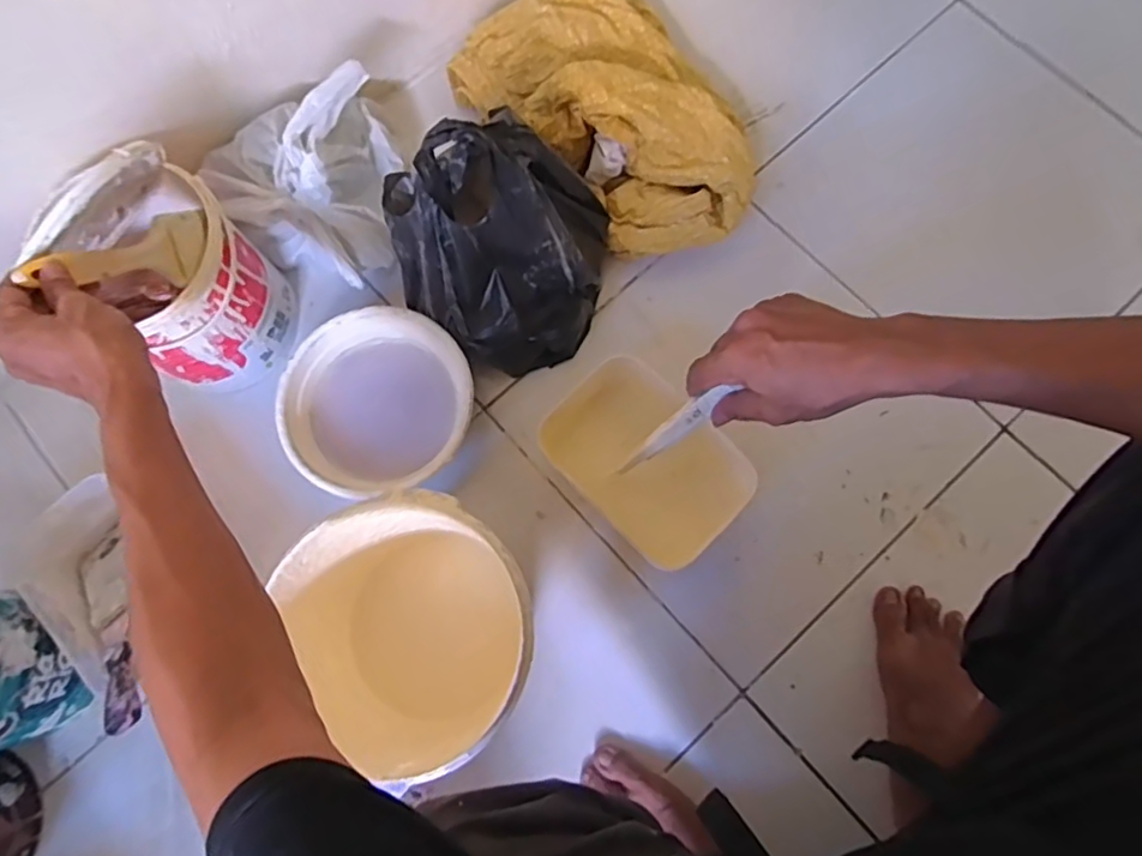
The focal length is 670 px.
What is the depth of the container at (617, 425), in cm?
68.6
